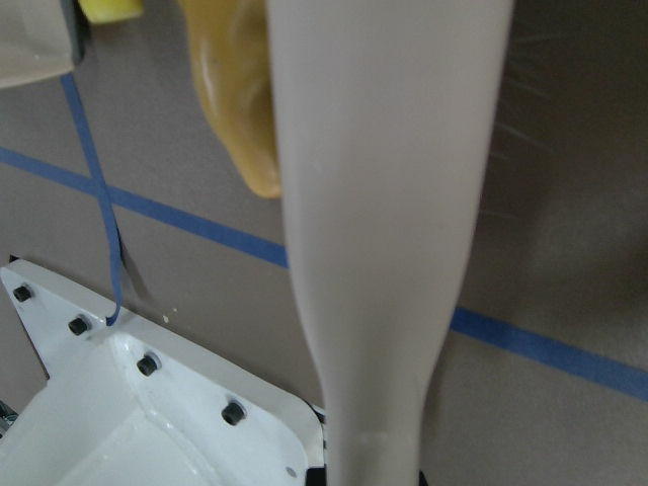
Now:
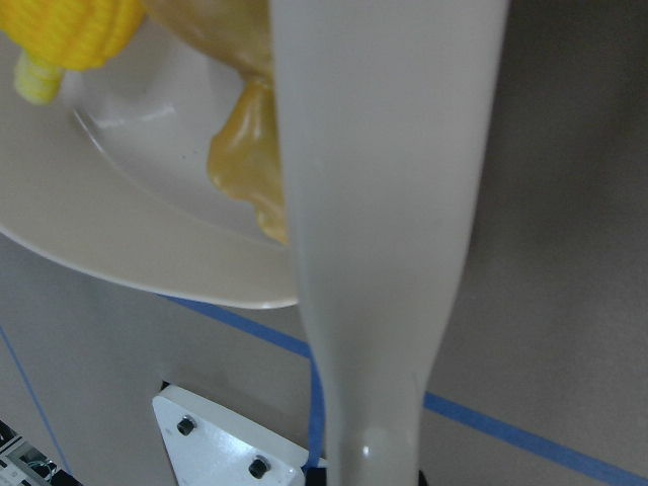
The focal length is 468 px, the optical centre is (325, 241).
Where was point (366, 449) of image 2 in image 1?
out of view
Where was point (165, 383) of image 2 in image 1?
[13, 257]
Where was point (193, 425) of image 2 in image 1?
[30, 292]
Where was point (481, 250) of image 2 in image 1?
[165, 20]
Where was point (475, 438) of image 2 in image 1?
[225, 256]
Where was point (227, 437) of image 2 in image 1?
[55, 300]
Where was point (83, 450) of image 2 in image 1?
out of view
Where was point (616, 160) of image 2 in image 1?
out of view
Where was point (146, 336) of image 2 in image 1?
out of view
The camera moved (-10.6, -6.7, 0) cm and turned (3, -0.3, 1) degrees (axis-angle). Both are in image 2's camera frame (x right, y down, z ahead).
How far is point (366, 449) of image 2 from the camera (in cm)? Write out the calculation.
Match in image 1: out of view, so can't triangulate
Depth ~ 11.9 cm
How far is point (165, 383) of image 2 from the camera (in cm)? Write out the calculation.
Match in image 1: (13, 257)
Lens distortion: small
Corrected for the turn = (13, 257) rotated by (-3, 0.3, -1) degrees = (16, 287)
Parallax in x = 16 - 165 = -149 px
Pixels from centre = 16 - 325 = -309 px
Depth = (focal length * move right - pixels from centre * move ahead) / parallax = (468 * (-10.6) - (-309) * 0) / (-149) = (-4960.8 - 0) / (-149) = -4960.8 / (-149) = 33.3 cm
